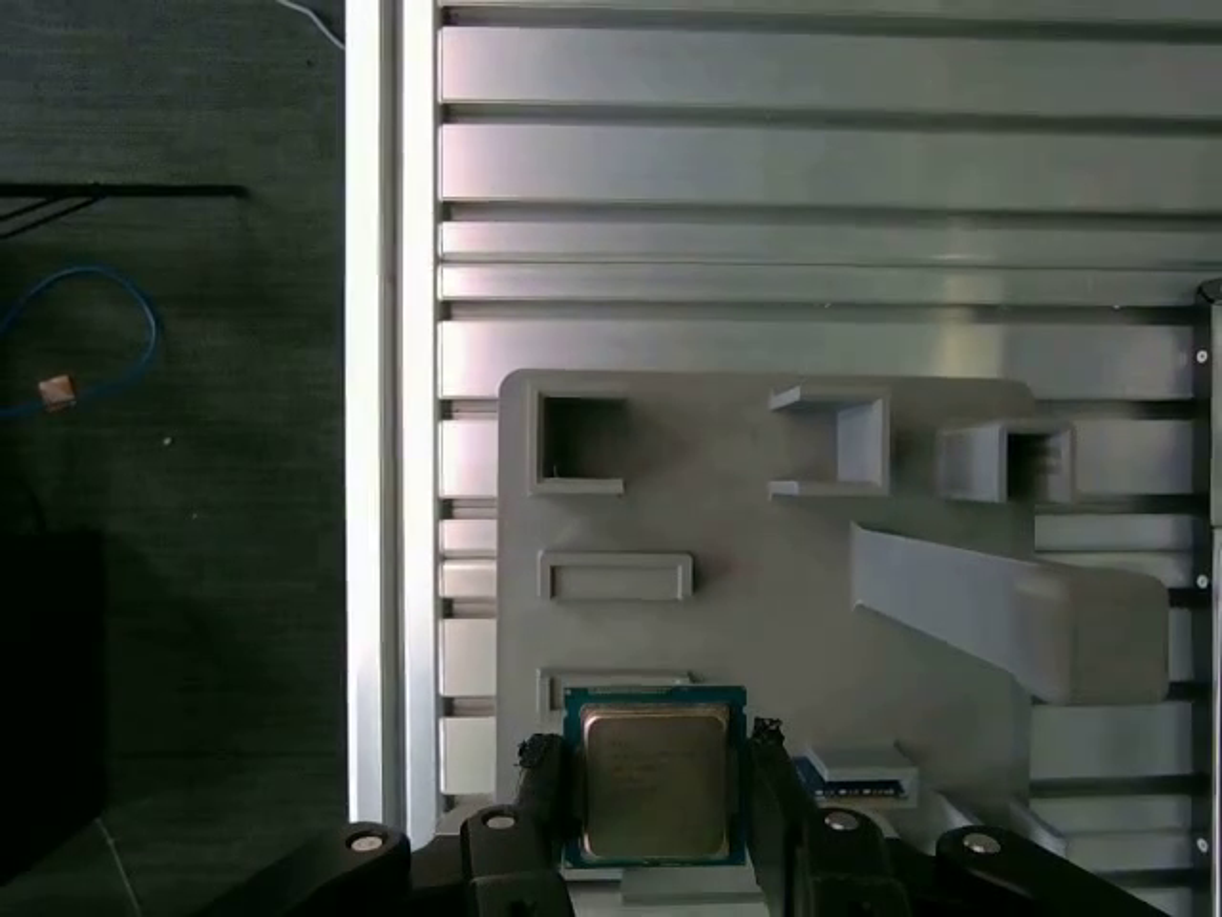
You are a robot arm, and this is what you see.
Prompt: Width of the shallow rectangular pocket please.
Response: 19 millimeters.

Prompt: The shallow rectangular pocket — how long is it?
Response: 59 millimeters.

Prompt: Calculate the distance from the grey fixture plate seen at [764, 612] to the shallow rectangular pocket seen at [615, 575].
Response: 63 millimeters.

Prompt: Measure the slatted metal table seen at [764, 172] to the cpu seen at [655, 780], straight line.
Response: 248 millimeters.

